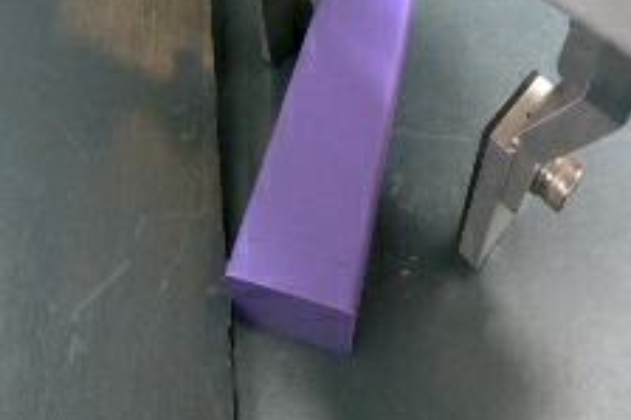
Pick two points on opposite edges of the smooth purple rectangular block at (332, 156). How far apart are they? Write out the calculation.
Real size ~ 3.1 cm
Opposite edges: (270, 145), (381, 166)
Size in pixels = sqrt((381 - 270)**2 + (166 - 145)**2) = 113 px
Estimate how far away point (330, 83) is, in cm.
13.5
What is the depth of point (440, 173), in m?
0.147
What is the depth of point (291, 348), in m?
0.120
